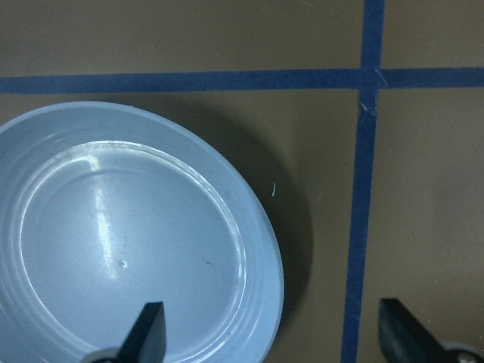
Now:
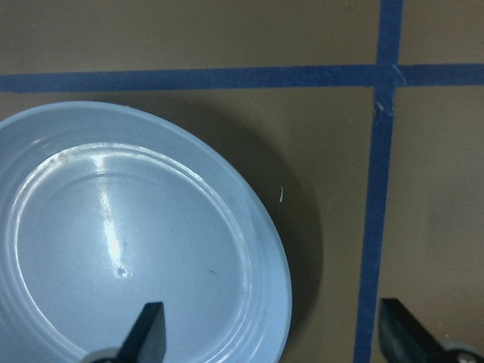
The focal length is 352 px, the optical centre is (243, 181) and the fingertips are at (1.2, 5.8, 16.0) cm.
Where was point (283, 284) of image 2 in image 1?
[275, 273]
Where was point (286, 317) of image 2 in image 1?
[279, 304]
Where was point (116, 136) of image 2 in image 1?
[118, 134]
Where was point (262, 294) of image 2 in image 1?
[256, 283]
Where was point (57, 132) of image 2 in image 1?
[62, 131]
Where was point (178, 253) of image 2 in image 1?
[176, 245]
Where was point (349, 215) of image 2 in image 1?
[337, 208]
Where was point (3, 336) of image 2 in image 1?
[5, 327]
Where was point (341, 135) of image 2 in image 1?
[329, 134]
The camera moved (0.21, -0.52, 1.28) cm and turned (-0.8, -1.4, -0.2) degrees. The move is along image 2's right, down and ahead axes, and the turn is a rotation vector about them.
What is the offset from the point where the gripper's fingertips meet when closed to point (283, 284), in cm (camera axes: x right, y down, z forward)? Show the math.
Same point in image 1: (275, 273)
Lens distortion: small
Without the rotation = (275, 273) rotated by (0.8, 1.4, 0.2) degrees = (283, 268)
Parallax in y = 268 - 284 = -16 px
Pixels from centre = 268 - 181 = 87 px
Depth = (focal length * move down - pixels from centre * move ahead) / parallax = (352 * (-0.52) - 87 * 1.28) / (-16) = (-183.04 - 111.36) / (-16) = -294.4 / (-16) = 18.4 cm
Right of the camera = (x - centre x) * depth / focal length = (283 - 243) * 18.4 / 352 = 2.1 cm
Down from the camera = (y - centre y) * depth / focal length = (284 - 181) * 18.4 / 352 = 5.4 cm
Offset = (right, down, depth) - fingertips = (2.1, 5.4, 18.4) - (1.2, 5.8, 16.0) = (0.9, -0.4, 2.4) cm
Would closing now pinch that exact spot? no
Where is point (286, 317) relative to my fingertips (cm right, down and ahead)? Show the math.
Same point in image 1: (279, 304)
Lens distortion: small
Without the rotation = (279, 304) rotated by (0.8, 1.4, 0.2) degrees = (287, 299)
Parallax in y = 299 - 317 = -18 px
Pixels from centre = 299 - 181 = 118 px
Depth = (focal length * move down - pixels from centre * move ahead) / parallax = (352 * (-0.52) - 118 * 1.28) / (-18) = (-183.04 - 151.04) / (-18) = -334.08 / (-18) = 18.6 cm
Right of the camera = (x - centre x) * depth / focal length = (286 - 243) * 18.6 / 352 = 2.3 cm
Down from the camera = (y - centre y) * depth / focal length = (317 - 181) * 18.6 / 352 = 7.2 cm
Offset = (right, down, depth) - fingertips = (2.3, 7.2, 18.6) - (1.2, 5.8, 16.0) = (1.1, 1.4, 2.6) cm
Would closing now pinch that exact spot? no
